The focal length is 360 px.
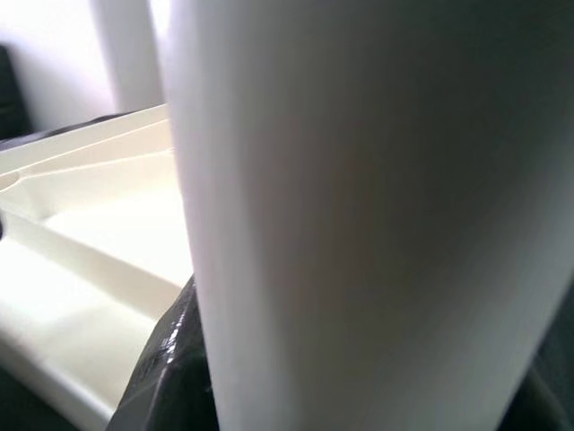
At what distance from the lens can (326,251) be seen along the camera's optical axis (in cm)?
5.1

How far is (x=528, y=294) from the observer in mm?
58

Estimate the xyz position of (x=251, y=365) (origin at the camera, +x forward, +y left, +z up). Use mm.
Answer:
(62, 6, -26)

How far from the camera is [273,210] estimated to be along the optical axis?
5.2 cm

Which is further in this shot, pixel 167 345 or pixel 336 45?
pixel 167 345

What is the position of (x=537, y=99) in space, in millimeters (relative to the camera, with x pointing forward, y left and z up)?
(43, -30, 14)

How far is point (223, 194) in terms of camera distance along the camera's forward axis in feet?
0.182

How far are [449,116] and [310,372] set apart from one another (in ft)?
0.144

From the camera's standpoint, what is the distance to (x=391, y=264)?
1.97 inches

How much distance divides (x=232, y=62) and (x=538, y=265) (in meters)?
0.054

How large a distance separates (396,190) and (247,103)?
2.3 cm

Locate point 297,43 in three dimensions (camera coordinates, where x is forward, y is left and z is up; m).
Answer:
(0.043, -0.001, 0.020)

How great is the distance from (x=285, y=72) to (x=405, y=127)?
0.053 ft

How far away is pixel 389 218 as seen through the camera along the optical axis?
0.156 ft

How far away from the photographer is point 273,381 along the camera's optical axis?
0.202 feet

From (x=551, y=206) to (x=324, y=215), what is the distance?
0.107 feet

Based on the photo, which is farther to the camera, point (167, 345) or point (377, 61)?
point (167, 345)

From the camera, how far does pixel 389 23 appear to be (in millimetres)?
40

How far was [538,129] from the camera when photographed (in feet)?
0.148
